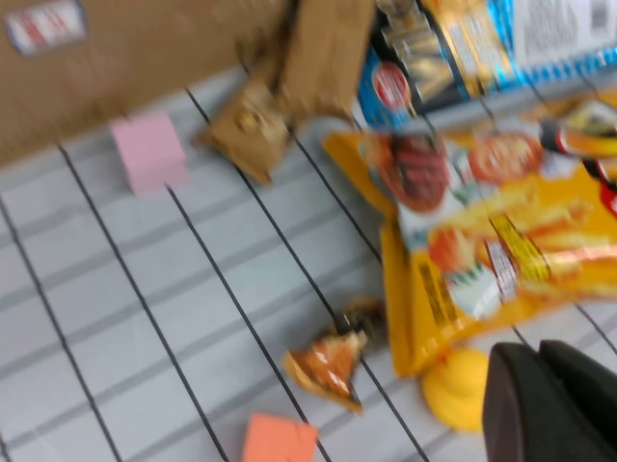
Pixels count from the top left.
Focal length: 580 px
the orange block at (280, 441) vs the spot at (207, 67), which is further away spot at (207, 67)
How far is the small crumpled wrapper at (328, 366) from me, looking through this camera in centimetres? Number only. 31.9
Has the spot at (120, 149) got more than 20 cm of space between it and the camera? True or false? true
